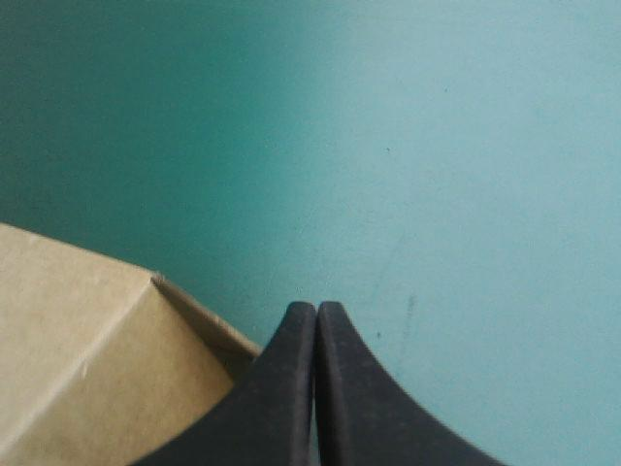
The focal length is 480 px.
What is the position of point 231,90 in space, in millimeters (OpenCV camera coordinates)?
(-81, -125, 500)

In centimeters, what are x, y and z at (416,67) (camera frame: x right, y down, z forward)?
(10.8, -14.4, 48.6)

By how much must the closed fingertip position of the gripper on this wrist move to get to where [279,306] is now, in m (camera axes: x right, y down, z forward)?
(-0.027, 0.050, 0.287)

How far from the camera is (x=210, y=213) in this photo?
0.449 metres

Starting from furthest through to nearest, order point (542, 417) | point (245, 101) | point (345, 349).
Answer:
point (245, 101) → point (542, 417) → point (345, 349)

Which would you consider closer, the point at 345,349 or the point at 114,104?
the point at 345,349

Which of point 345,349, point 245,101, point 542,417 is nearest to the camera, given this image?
point 345,349

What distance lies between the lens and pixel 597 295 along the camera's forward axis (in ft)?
1.240

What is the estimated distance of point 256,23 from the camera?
52.7cm

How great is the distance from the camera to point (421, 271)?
40.5 centimetres

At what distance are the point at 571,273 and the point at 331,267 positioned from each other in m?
0.193

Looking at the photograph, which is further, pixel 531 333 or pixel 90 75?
pixel 90 75

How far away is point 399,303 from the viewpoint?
1.302ft

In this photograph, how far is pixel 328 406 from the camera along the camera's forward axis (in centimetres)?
8.3

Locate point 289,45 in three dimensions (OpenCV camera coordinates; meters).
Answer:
(-0.021, -0.176, 0.513)

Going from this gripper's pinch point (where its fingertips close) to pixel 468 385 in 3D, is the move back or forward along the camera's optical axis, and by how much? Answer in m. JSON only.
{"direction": "forward", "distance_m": 0.242}

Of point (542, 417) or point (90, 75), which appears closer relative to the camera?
point (542, 417)

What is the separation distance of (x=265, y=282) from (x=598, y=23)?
0.415 metres

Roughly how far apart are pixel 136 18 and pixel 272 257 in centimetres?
32.9

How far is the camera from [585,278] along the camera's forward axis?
38.5 centimetres

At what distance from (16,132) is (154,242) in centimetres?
20.6

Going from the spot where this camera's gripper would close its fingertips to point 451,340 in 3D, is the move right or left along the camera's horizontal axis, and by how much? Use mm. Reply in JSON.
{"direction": "right", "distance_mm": 111}

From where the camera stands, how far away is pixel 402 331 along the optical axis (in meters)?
0.388

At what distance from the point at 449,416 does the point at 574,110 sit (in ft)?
0.972

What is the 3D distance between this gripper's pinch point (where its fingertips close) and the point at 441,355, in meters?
0.285

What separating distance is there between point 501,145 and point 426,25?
156mm

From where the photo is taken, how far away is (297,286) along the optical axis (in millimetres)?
414
